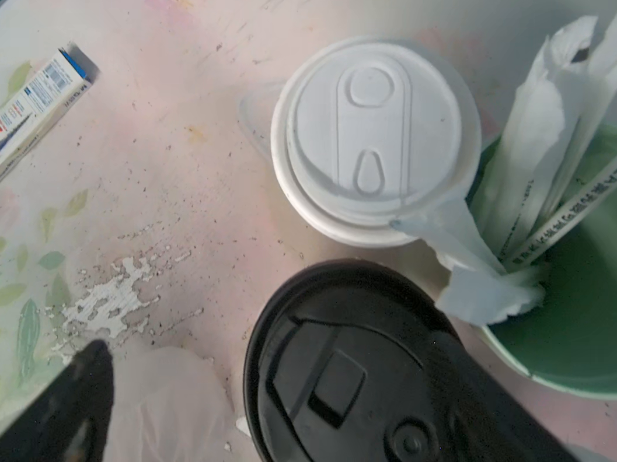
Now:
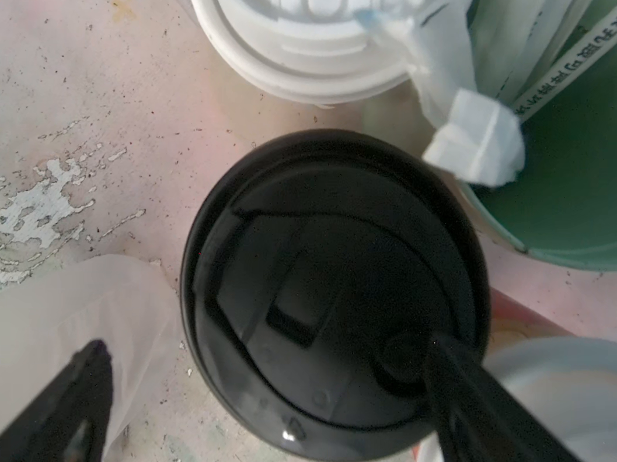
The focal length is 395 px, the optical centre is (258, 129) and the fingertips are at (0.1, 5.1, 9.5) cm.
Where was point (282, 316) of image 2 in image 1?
[319, 401]
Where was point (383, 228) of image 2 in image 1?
[397, 343]
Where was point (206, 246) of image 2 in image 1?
[267, 340]
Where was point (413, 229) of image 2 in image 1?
[419, 347]
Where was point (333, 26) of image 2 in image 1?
[375, 202]
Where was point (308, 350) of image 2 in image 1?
[338, 431]
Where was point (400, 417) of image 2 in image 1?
out of view
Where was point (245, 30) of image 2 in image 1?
[311, 192]
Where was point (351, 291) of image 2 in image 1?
[371, 388]
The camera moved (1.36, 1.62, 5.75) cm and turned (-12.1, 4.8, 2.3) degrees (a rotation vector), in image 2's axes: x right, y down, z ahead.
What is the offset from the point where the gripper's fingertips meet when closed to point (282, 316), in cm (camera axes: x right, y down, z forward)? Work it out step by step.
In image 1: (319, 401)
Lens distortion: small
With the camera's turn undone = (319, 401) rotated by (12.1, -4.8, -2.3) degrees = (289, 289)
Disparity in y = 289 − 316 = -27 px
Pixels from centre = 289 − 129 = 160 px
Depth = (focal length × move down − pixels from centre × move ahead) ÷ disparity = (395 × 1.62 − 160 × 5.75) ÷ (-27) = (639.9 − 920) ÷ (-27) = -280.1 ÷ (-27) = 10.4 cm
Right of the camera ≈ 0.6 cm
Down from the camera ≈ 4.6 cm
From the fingertips = (right, down, depth) − fingertips = (0.6, 4.6, 10.4) − (0.1, 5.1, 9.5) = (0.5, -0.5, 0.9) cm
Between the fingers? maybe
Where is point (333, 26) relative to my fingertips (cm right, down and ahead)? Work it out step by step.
In image 1: (375, 202)
Lens distortion: small, but non-square pixels can throw off triangulation
Depth by eye ≈ 10.2 cm
Right of the camera ≈ 2.0 cm
Down from the camera ≈ -2.5 cm
From the fingertips = (right, down, depth) − fingertips = (2.0, -2.5, 10.2) − (0.1, 5.1, 9.5) = (1.9, -7.6, 0.7) cm
Between the fingers? no
